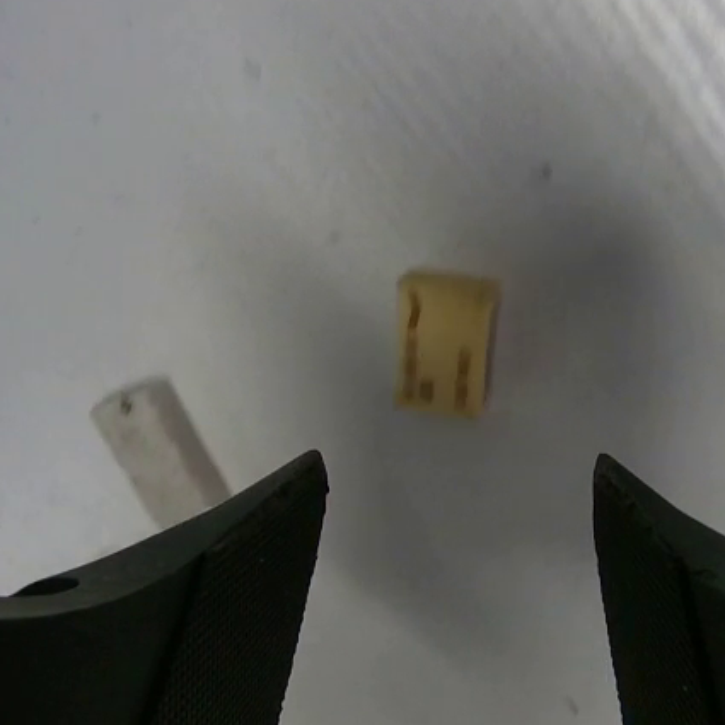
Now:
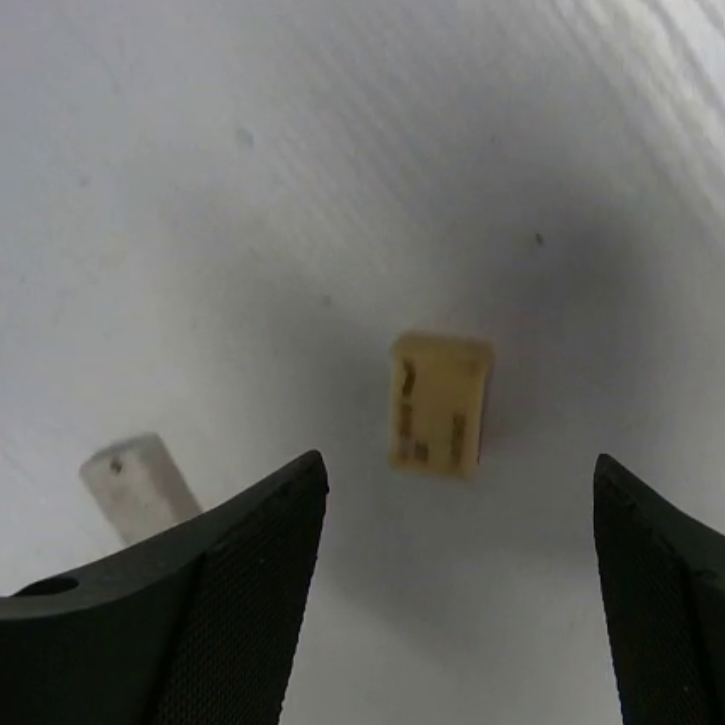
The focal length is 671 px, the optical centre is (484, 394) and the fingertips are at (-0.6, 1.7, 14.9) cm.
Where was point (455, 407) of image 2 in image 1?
[460, 342]
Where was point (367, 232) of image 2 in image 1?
[375, 167]
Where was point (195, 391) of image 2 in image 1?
[203, 332]
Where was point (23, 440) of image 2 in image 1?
[35, 383]
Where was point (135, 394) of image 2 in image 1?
[145, 336]
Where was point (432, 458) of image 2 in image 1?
[437, 396]
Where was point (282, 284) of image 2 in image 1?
[289, 222]
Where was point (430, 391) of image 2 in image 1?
[436, 326]
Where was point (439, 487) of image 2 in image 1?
[445, 426]
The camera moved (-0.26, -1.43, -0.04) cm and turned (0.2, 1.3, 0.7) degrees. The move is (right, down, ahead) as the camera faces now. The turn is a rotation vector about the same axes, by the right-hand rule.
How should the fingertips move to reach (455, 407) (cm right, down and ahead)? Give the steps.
Same point in image 1: (460, 342)
Lens distortion: small
Without the rotation = (460, 342) rotated by (-0.2, -1.3, -0.7) degrees = (444, 345)
Disparity in y = 345 - 407 = -62 px
Pixels from centre = 345 - 394 = -49 px
Depth = (focal length * move down - pixels from centre * move ahead) / disparity = (671 * (-1.43) - (-49) * (-0.04)) / (-62) = (-959.53 - 1.96) / (-62) = -961.49 / (-62) = 15.5 cm
Right of the camera = (x - centre x) * depth / focal length = (455 - 484) * 15.5 / 671 = -0.7 cm
Down from the camera = (y - centre y) * depth / focal length = (407 - 394) * 15.5 / 671 = 0.3 cm
Offset = (right, down, depth) - fingertips = (-0.7, 0.3, 15.5) - (-0.6, 1.7, 14.9) = (-0.1, -1.4, 0.6) cm
Between the fingers? maybe
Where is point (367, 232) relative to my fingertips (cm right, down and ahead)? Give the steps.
Same point in image 1: (375, 167)
Lens distortion: small
Without the rotation = (375, 167) rotated by (-0.2, -1.3, -0.7) degrees = (357, 170)
Disparity in y = 170 - 232 = -62 px
Pixels from centre = 170 - 394 = -224 px
Depth = (focal length * move down - pixels from centre * move ahead) / disparity = (671 * (-1.43) - (-224) * (-0.04)) / (-62) = (-959.53 - 8.96) / (-62) = -968.49 / (-62) = 15.6 cm
Right of the camera = (x - centre x) * depth / focal length = (367 - 484) * 15.6 / 671 = -2.7 cm
Down from the camera = (y - centre y) * depth / focal length = (232 - 394) * 15.6 / 671 = -3.8 cm
Offset = (right, down, depth) - fingertips = (-2.7, -3.8, 15.6) - (-0.6, 1.7, 14.9) = (-2.1, -5.5, 0.7) cm
Between the fingers? no
